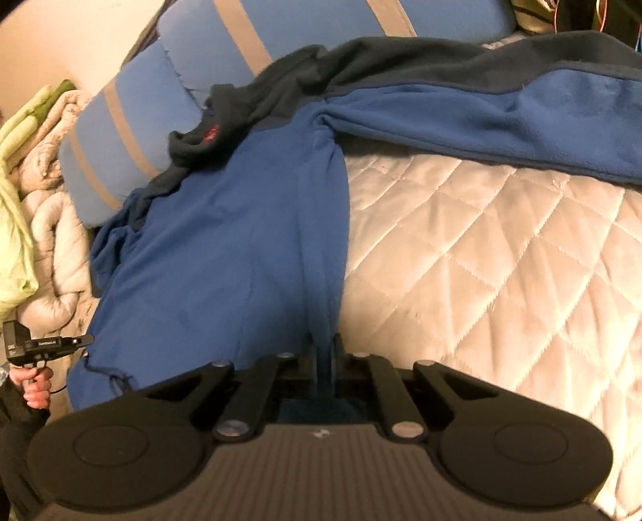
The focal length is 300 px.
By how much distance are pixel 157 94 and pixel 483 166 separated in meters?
0.605

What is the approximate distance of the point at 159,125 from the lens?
1.655 feet

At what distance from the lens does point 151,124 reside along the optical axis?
0.504 metres

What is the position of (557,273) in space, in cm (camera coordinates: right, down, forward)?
(13.6, 0.2, 12.9)

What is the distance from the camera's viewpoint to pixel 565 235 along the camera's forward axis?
0.134 metres

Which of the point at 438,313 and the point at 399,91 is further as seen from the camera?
the point at 399,91

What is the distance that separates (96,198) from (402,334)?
34.13 inches

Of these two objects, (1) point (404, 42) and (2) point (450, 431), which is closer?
(2) point (450, 431)

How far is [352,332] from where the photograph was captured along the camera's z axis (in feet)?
0.598

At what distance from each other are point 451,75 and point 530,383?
0.264 metres

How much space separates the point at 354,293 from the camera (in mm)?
197

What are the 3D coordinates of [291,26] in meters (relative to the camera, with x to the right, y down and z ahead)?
(-0.040, -0.363, 0.332)

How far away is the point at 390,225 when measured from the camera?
0.211m

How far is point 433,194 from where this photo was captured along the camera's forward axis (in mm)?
207

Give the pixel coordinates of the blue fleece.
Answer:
[225,241]

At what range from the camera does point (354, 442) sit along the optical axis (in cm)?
5.1

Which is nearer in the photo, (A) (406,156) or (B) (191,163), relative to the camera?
(A) (406,156)

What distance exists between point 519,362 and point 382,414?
109mm
